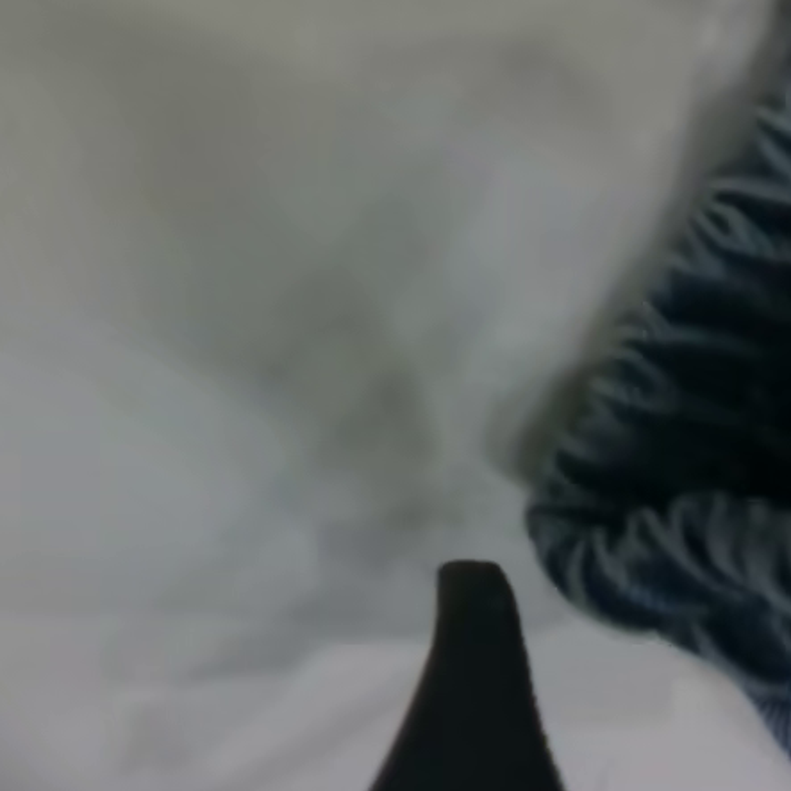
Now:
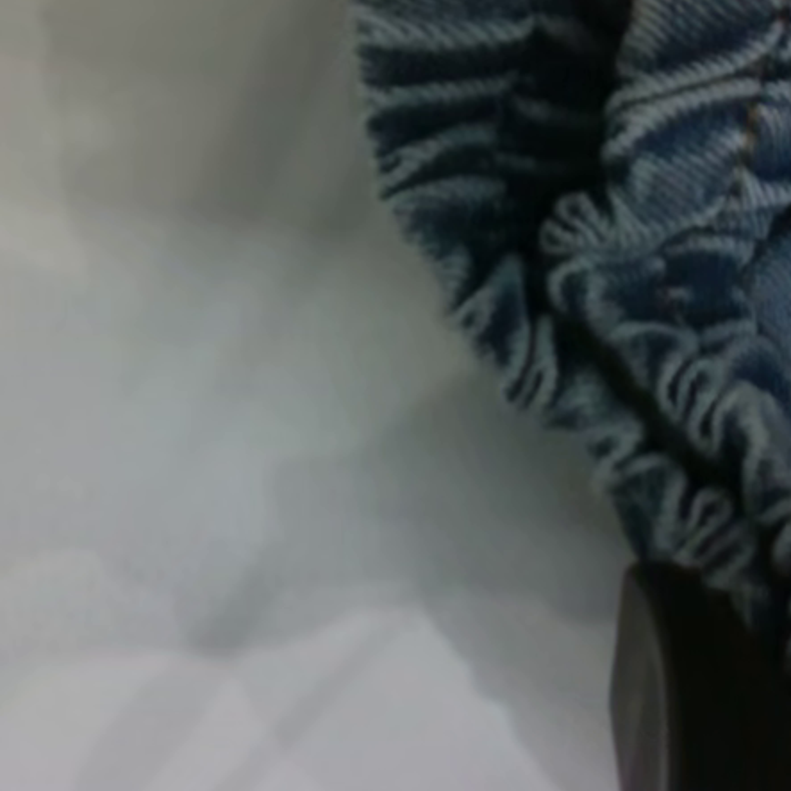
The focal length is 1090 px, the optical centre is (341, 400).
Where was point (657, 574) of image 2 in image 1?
on the gripper
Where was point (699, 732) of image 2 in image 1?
on the gripper
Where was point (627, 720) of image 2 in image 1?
on the gripper
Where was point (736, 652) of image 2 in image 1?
on the gripper
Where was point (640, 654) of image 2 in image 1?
on the gripper
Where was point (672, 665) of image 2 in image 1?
on the gripper
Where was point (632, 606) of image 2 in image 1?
on the gripper
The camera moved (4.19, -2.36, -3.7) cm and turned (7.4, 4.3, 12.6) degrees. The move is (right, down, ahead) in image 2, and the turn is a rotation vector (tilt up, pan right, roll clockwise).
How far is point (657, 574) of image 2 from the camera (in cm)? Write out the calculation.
In image 1: it moves with the camera, so can't triangulate
Estimated depth ≈ 12.3 cm
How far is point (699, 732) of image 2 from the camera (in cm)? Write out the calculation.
In image 1: it moves with the camera, so can't triangulate
Estimated depth ≈ 9.2 cm
